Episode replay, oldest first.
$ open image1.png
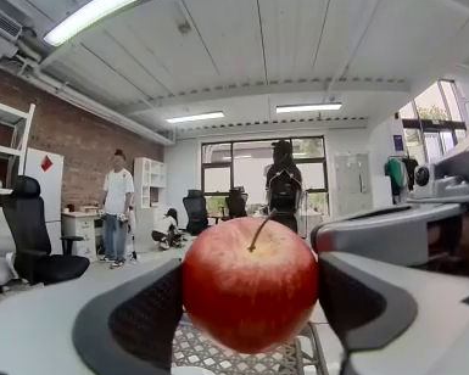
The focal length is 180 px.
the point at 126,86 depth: 2.46 m
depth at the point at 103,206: 2.22 m
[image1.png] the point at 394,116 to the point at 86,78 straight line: 6.70 m
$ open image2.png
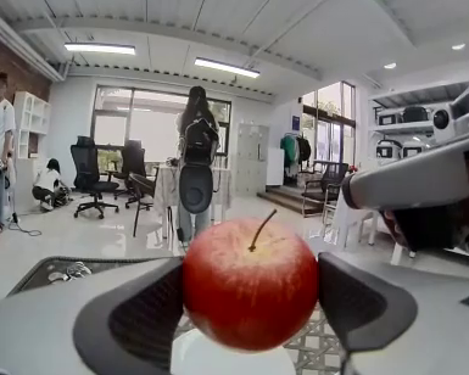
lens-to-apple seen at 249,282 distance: 0.08 m
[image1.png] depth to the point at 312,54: 1.85 m
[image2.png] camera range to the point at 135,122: 3.69 m
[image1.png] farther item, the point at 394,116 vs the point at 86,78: the point at 394,116
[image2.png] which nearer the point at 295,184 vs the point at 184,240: the point at 184,240
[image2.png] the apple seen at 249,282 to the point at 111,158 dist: 4.48 m
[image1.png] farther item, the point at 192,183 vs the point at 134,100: the point at 192,183
